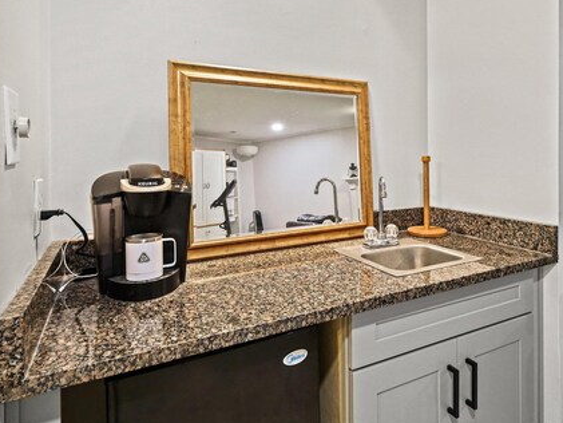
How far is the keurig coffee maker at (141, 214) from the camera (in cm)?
103.8
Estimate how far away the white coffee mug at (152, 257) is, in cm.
102.0
